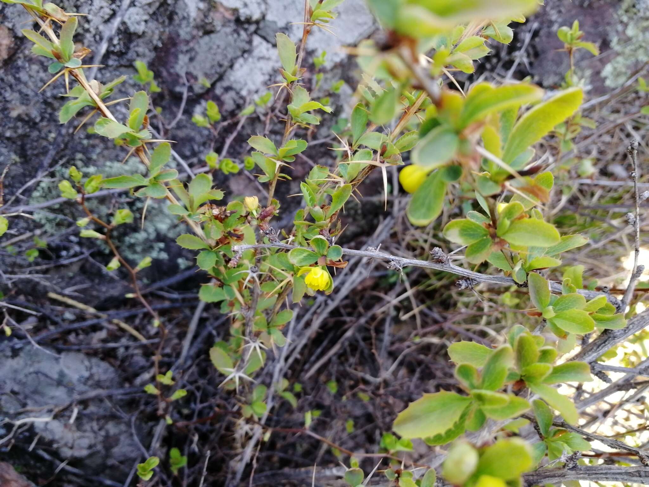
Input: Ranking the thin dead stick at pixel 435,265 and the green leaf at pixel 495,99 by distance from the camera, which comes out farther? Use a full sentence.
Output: Comparing the green leaf at pixel 495,99 and the thin dead stick at pixel 435,265, the more distant object is the thin dead stick.
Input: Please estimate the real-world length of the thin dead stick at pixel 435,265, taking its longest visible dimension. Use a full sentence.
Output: The estimate for the length of the thin dead stick at pixel 435,265 is 6.6 inches.
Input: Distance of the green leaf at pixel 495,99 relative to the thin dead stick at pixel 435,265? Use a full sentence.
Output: Taking depth into account, the thin dead stick at pixel 435,265 and the green leaf at pixel 495,99 are 3.6 inches apart.
